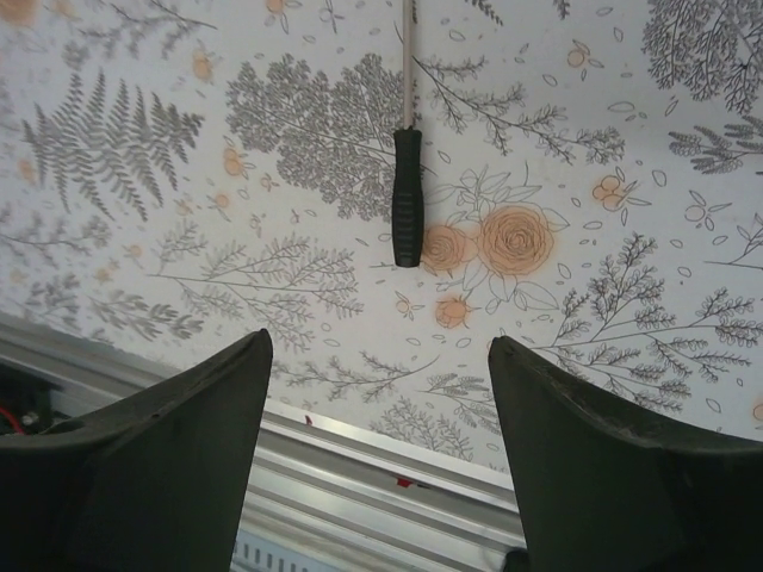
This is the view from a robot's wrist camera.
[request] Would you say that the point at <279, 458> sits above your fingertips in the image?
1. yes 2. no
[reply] 2
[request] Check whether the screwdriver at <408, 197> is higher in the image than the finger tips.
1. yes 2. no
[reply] 1
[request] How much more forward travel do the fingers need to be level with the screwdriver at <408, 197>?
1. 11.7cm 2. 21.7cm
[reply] 1
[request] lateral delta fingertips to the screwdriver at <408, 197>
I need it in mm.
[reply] Right by 14mm.
